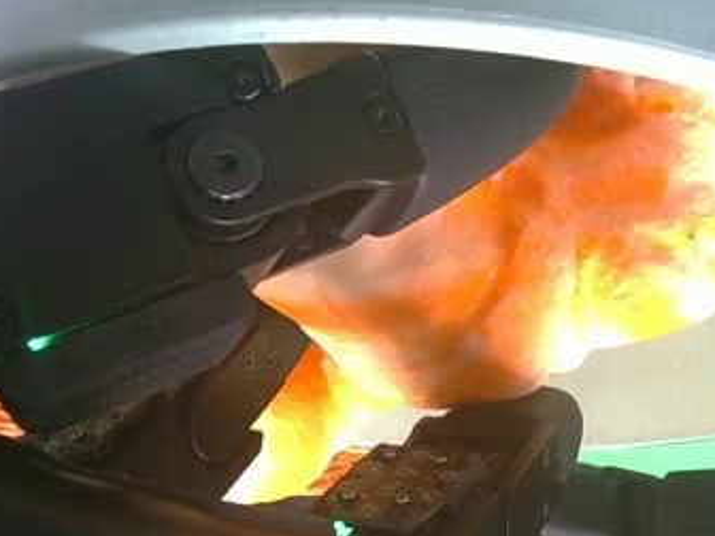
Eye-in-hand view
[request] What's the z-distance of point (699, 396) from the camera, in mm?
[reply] That's 214 millimetres.
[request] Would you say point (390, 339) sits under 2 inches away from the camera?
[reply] no
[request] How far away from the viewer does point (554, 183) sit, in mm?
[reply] It's about 133 millimetres away.
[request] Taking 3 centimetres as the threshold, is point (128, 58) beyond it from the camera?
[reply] yes
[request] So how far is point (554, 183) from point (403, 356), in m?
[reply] About 0.04 metres, straight-line.
